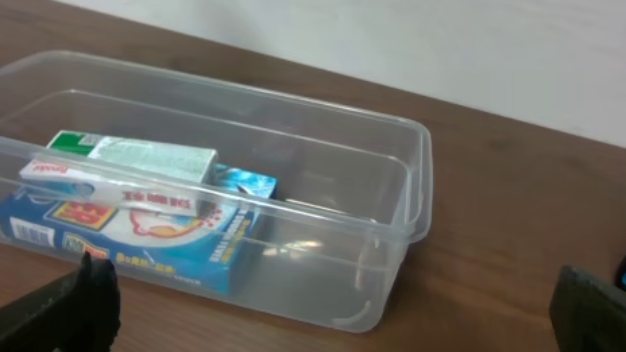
Q: left or right of the gripper, the blue box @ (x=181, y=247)? Reply in plain English.
A: The lateral correction needed for the blue box is to the left.
Q: After a 30 centimetres push forward along its pointing axis, is the end effector still shy of the blue box? Reply YES or NO.
A: NO.
Q: find the forward offset of the container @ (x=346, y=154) from the fingertips along the gripper's axis
Reply in plain English.
A: Depth-wise, along the approach, the container lies in front of the fingers by 24.2 centimetres.
Q: How far do the fingertips need to slide left or right to match up with the container? Reply in plain English.
A: I need to move sideways to line up with the container, and the move is 0.7 centimetres to the right.
